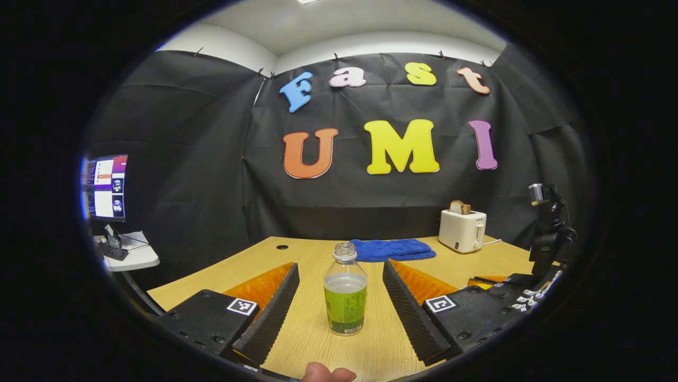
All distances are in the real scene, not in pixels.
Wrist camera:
<question>I'd like to know the distance between the point at [413, 93] and the point at [354, 75]. A rough figure will do. Use a full sentence.</question>
<answer>Taking depth into account, the point at [413, 93] and the point at [354, 75] are 15 inches apart.</answer>
<question>How far apart are the point at [317, 321] and the point at [412, 210] in real space, point to point? A rough figure will do. Use a full sentence.</question>
<answer>The Euclidean distance from the point at [317, 321] to the point at [412, 210] measures 23 inches.</answer>
<question>Where along the depth axis is the point at [374, 224], counting from the camera? A rough figure will do. Use a full sentence.</question>
<answer>The depth of the point at [374, 224] is 28 inches.</answer>
<question>Please report the distance between the lens and the point at [245, 232]. A rough figure will do. Use a full sentence.</question>
<answer>The distance between the lens and the point at [245, 232] is 33 inches.</answer>
